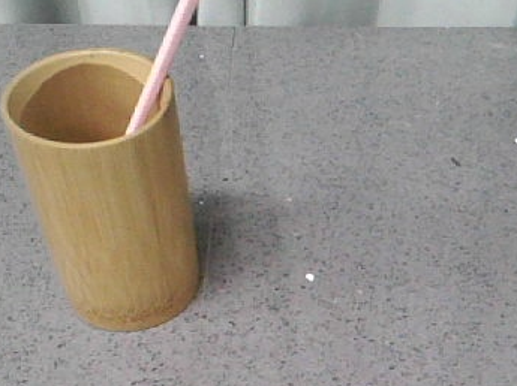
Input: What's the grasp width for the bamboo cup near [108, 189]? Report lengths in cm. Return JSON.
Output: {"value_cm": 7.3}
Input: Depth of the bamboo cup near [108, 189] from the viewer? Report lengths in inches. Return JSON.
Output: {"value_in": 13.0}
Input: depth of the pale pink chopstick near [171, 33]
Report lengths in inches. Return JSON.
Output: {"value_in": 13.3}
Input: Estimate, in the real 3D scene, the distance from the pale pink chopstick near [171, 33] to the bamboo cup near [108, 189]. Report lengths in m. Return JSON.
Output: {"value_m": 0.077}
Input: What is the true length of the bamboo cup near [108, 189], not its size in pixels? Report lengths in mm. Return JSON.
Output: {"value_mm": 146}
